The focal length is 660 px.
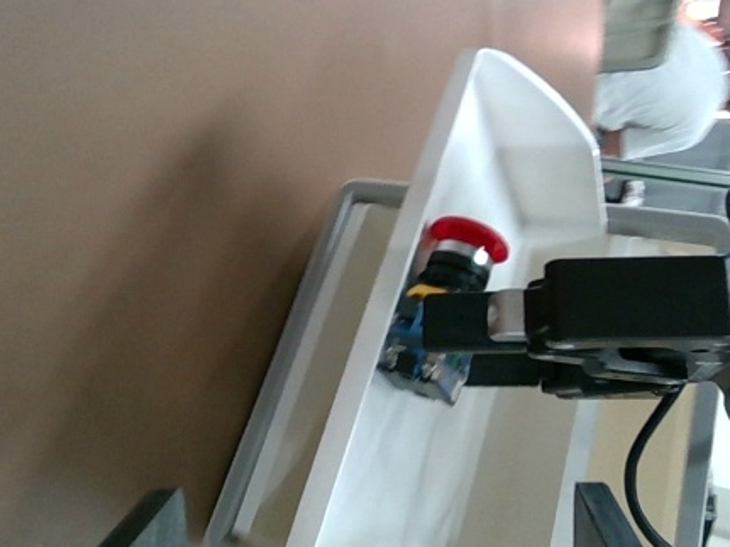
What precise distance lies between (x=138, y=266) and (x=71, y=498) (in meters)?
0.12

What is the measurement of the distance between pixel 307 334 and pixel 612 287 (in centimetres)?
27.2

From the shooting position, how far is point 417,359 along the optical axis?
31.0 cm

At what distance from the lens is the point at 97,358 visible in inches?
13.42

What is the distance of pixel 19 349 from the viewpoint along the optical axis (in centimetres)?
30.3

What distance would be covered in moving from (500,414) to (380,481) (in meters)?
0.12

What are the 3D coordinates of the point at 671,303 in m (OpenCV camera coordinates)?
(0.117, 0.012, 0.240)

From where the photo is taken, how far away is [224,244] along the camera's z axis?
411mm

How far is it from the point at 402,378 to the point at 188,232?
15.2 centimetres

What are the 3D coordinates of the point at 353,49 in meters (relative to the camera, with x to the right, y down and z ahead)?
(-0.009, -0.173, 0.504)

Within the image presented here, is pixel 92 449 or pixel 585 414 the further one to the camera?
pixel 585 414

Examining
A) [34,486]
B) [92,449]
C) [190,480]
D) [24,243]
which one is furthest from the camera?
[190,480]

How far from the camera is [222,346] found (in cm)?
42.7

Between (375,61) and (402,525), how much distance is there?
36.0 centimetres

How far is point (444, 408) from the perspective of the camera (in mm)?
383

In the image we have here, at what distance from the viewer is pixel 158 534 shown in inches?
5.55

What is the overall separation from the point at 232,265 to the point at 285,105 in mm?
112

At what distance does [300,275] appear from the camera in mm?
494

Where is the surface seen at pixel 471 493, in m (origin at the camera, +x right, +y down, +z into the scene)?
(0.067, 0.136, 0.407)

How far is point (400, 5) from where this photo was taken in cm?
56.2

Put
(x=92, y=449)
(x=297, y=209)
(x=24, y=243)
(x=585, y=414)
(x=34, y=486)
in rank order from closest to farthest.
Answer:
(x=24, y=243), (x=34, y=486), (x=92, y=449), (x=585, y=414), (x=297, y=209)

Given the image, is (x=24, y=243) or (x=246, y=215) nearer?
(x=24, y=243)

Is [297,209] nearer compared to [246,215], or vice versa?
[246,215]
